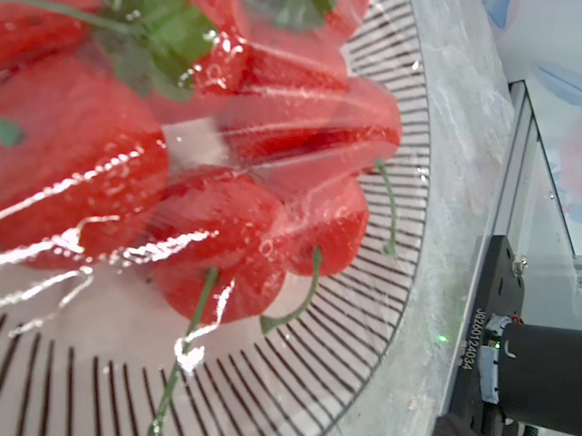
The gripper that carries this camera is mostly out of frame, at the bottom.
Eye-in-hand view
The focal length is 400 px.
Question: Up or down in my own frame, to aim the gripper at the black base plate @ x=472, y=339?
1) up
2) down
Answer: 2) down

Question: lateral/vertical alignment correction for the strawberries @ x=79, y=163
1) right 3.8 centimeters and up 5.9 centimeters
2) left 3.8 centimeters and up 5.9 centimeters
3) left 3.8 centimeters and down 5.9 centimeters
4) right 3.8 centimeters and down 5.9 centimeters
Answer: 2) left 3.8 centimeters and up 5.9 centimeters

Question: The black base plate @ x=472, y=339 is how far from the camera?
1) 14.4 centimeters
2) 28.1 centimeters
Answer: 2) 28.1 centimeters

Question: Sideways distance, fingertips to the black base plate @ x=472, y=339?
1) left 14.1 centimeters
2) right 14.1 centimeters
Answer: 2) right 14.1 centimeters

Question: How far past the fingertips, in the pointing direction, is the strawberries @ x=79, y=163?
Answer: 1.1 centimeters

